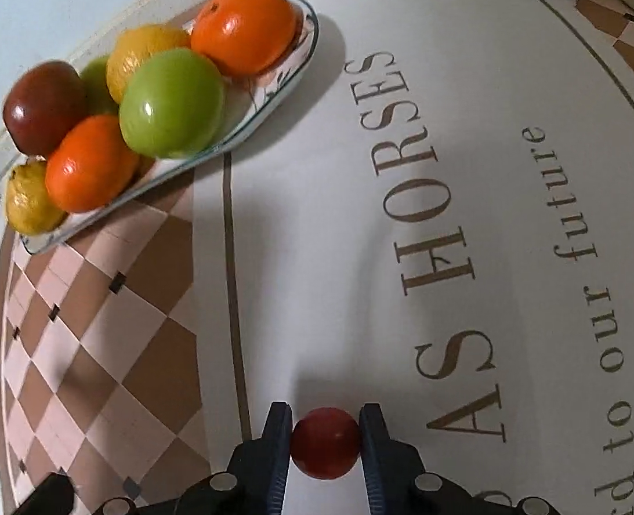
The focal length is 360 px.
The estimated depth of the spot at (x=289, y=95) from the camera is 0.193 metres.
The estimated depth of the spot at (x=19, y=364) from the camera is 0.225 metres.
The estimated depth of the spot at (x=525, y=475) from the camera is 0.095 metres.
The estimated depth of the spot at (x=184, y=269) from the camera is 0.177 metres.
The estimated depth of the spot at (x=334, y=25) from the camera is 0.208 metres.
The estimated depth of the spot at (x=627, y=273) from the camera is 0.104 metres.
